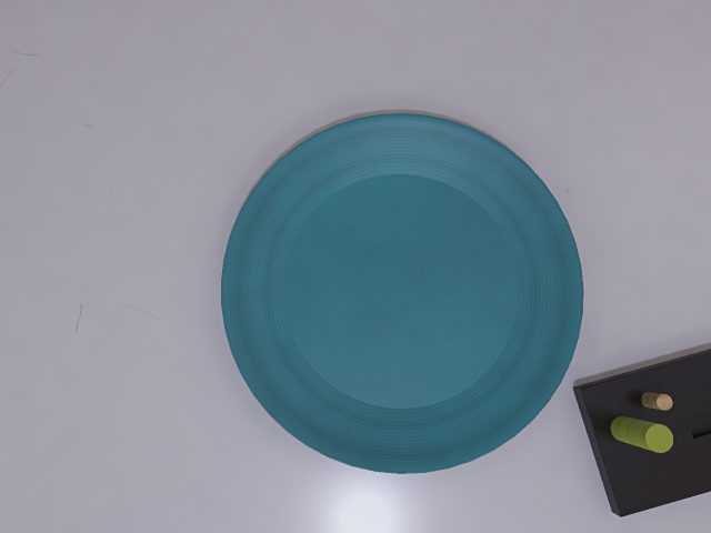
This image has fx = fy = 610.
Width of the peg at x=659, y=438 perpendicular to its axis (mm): 11
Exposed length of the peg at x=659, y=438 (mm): 33
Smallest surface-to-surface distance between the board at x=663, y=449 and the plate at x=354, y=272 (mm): 10
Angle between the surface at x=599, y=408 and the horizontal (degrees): 0
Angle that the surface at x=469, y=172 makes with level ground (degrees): 19
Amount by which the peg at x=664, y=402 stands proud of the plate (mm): 14
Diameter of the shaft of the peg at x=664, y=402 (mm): 7
